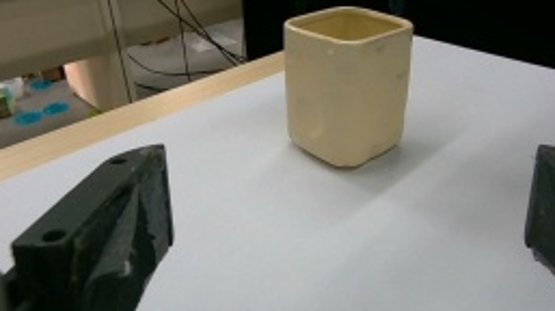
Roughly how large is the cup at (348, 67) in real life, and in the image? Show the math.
True span ≈ 13.7 cm
Edge pixels: (348, 7), (348, 165)
Apparent span = 165 − 7 = 158 px
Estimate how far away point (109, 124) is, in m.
0.48
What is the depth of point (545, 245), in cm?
9.3
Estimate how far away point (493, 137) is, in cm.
43.7
